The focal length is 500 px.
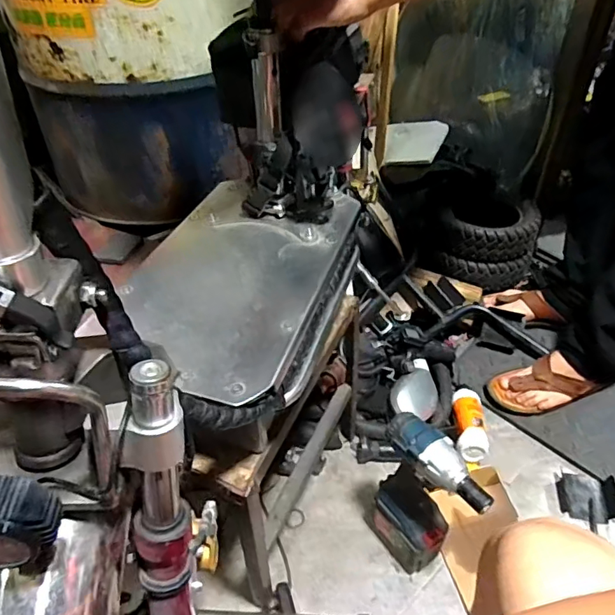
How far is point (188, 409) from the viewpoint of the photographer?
1.401 feet

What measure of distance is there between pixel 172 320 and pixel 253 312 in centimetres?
9.0

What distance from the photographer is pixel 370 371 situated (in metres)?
1.072

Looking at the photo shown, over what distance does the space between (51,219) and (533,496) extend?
938 millimetres

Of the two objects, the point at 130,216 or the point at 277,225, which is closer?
the point at 277,225

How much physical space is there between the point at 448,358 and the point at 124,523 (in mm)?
856

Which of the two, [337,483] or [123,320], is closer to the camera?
[123,320]

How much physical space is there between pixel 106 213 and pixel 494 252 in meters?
0.929

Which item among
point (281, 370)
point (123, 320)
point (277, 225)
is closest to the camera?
point (123, 320)

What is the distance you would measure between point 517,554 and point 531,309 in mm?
838

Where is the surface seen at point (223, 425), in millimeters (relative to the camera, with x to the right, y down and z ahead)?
(-76, 107, 451)

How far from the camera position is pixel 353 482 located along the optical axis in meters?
0.946

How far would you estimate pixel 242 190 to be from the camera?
76.1 cm

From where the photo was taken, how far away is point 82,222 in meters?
0.892

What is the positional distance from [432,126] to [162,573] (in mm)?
1273

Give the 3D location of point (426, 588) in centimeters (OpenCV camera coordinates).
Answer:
(19.3, 45.5, 80.5)

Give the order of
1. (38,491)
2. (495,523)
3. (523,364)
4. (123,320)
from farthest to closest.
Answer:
(523,364)
(495,523)
(123,320)
(38,491)

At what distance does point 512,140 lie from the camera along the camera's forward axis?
1464 mm

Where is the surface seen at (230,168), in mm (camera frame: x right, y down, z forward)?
(-187, -336, 1202)

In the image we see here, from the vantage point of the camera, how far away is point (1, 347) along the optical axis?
0.953 feet

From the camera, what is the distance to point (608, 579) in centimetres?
34.5

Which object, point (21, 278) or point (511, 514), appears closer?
point (21, 278)

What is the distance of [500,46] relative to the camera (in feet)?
5.291
